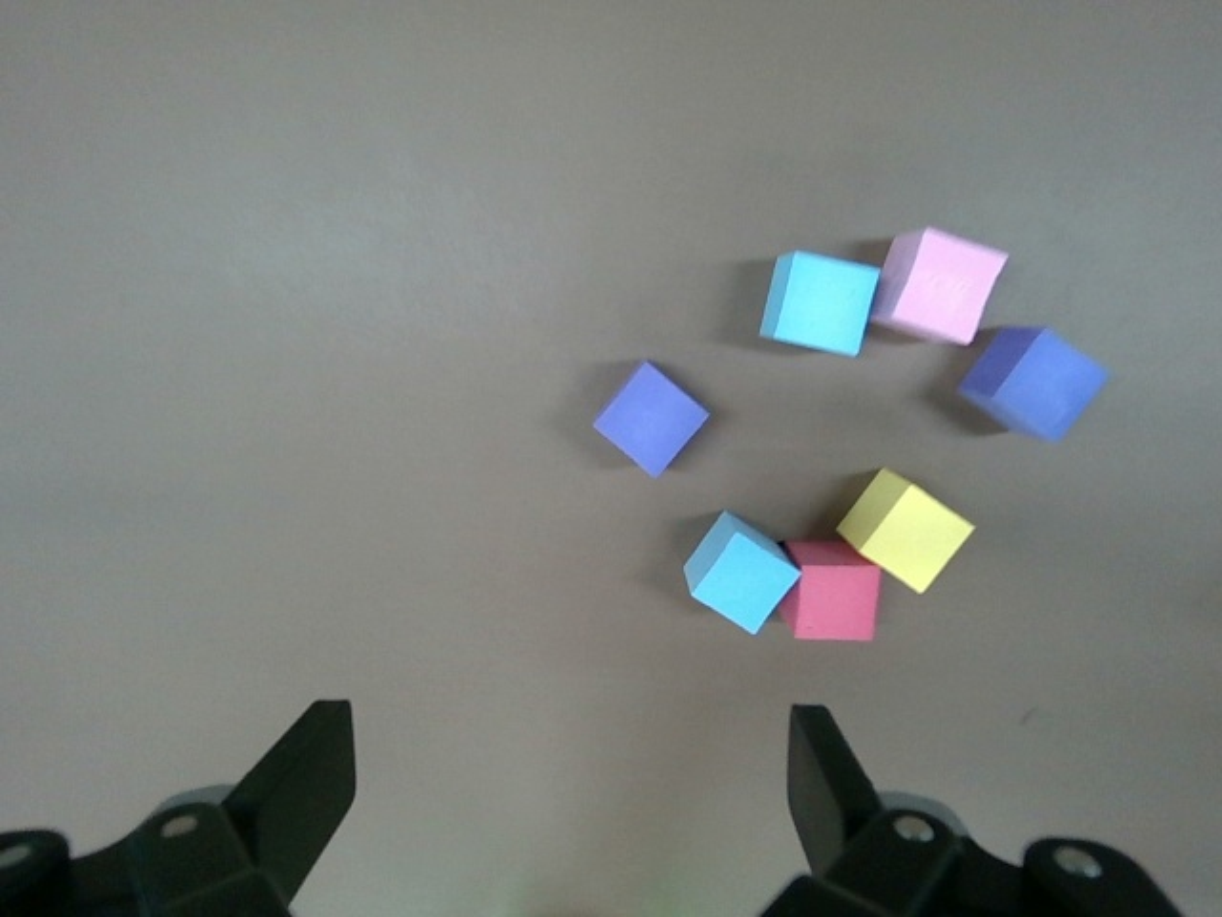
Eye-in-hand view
[request] For horizontal centring in the photo, must the pink block at column 940, row 276 travel left or right?
(A) left
(B) right
[reply] (A)
[request] Quick check: is the pink block at column 940, row 276 narrow enough for fingers that open to 1 inch?
(A) No
(B) Yes
[reply] (A)
[request] right or left: to end up in the horizontal centre of the frame, which way does the blue block at column 1033, row 383 move?
(A) right
(B) left
[reply] (B)
